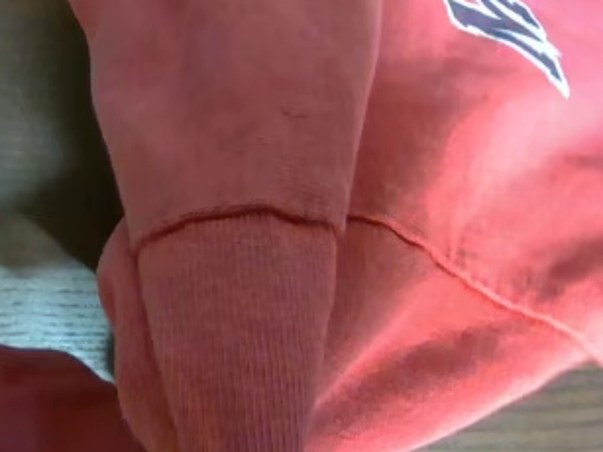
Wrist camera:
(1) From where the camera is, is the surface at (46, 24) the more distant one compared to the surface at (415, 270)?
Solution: no
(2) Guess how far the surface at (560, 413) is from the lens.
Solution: about 270 mm
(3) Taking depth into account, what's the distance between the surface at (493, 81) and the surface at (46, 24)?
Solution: about 150 mm
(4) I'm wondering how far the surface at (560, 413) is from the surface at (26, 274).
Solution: about 218 mm
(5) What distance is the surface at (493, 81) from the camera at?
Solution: about 229 mm
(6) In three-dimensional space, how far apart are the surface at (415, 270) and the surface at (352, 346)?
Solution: about 37 mm
